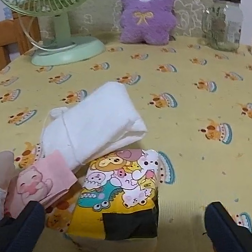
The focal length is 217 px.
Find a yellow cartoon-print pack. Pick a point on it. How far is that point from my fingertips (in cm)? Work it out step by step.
Where the fingertips would meet: pixel (126, 204), depth ~ 12.9 cm
Yellow cartoon-print pack: pixel (119, 202), depth ~ 12.8 cm
Forward = object depth - fingertip depth = 12.8 - 12.9 = -0.1 cm
Right of the fingertips ~ -0.4 cm
Down from the fingertips ~ -0.2 cm
Straight-line distance = sqrt(forward**2 + right**2 + down**2) = sqrt((-0.1)**2 + (-0.4)**2 + (-0.2)**2) = 0.5 cm
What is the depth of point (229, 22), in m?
0.401
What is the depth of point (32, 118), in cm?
25.0
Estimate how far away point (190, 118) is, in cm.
23.3
